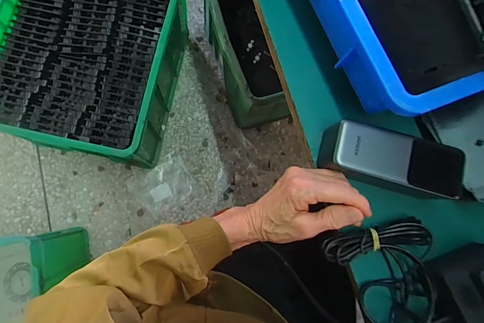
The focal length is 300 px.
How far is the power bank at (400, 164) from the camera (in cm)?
32.5
